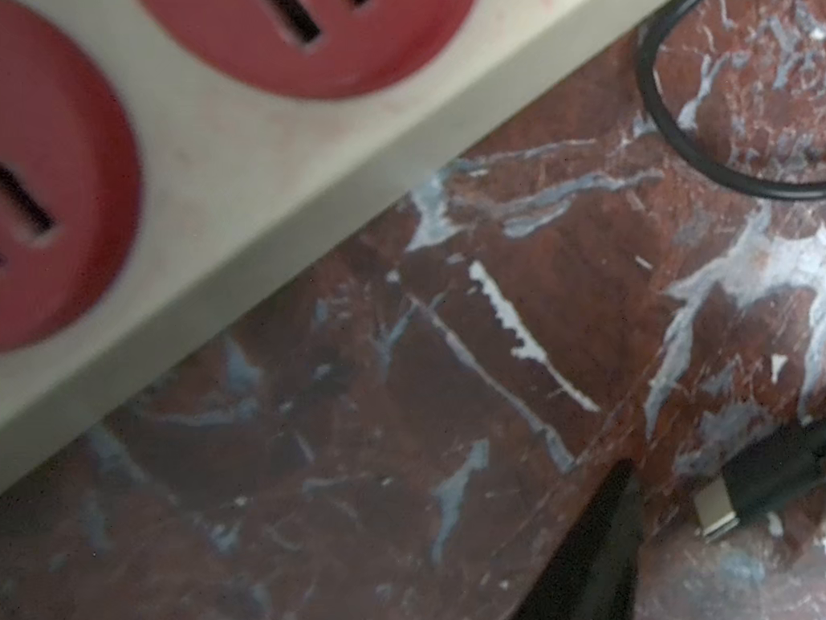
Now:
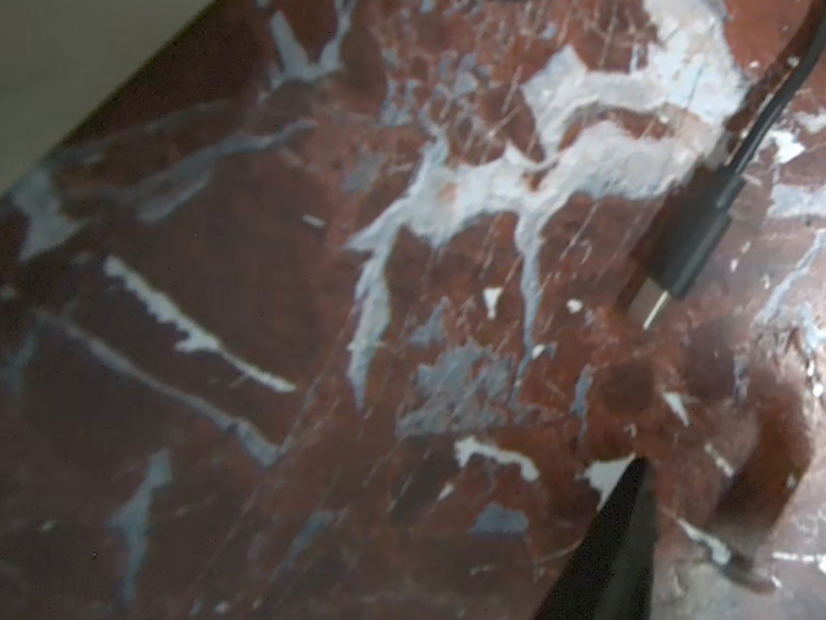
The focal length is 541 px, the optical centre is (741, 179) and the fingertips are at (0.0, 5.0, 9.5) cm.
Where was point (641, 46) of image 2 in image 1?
out of view
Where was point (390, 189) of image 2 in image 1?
[713, 246]
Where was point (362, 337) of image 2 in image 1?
[662, 376]
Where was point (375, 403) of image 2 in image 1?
[660, 438]
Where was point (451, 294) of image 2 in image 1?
[744, 353]
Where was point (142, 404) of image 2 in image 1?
[476, 395]
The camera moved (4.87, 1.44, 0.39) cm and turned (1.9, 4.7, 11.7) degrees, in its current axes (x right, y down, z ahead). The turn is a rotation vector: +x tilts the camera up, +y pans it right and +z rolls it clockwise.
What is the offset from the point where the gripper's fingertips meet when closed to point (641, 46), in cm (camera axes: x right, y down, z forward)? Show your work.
Same point in image 1: out of view, so can't triangulate
Estimated depth: about 9.8 cm
Right of the camera: about -1.8 cm
Down from the camera: about -2.2 cm
Offset = (right, down, depth) - fingertips = (-1.8, -2.2, 9.8) - (0.0, 5.0, 9.5) = (-1.8, -7.2, 0.3) cm
Between the fingers? no
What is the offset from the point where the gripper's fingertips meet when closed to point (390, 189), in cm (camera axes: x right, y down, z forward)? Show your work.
Same point in image 1: (713, 246)
Lens distortion: small
Corrected for the turn = (713, 246) rotated by (-1.9, -4.7, -11.7) degrees = (685, 274)
Shift in x = 685 - 390 = 295 px
Pixels from centre = 685 - 741 = -56 px
Depth = (focal length * move right - pixels from centre * move ahead) / shift = (541 * 4.87 - (-56) * 0.39) / 295 = (2634.67 - (-21.84)) / 295 = 2656.51 / 295 = 9.0 cm
Right of the camera = (x - centre x) * depth / focal length = (390 - 741) * 9.0 / 541 = -5.8 cm
Down from the camera = (y - centre y) * depth / focal length = (189 - 179) * 9.0 / 541 = 0.2 cm
Offset = (right, down, depth) - fingertips = (-5.8, 0.2, 9.0) - (0.0, 5.0, 9.5) = (-5.8, -4.8, -0.5) cm
Between the fingers? no
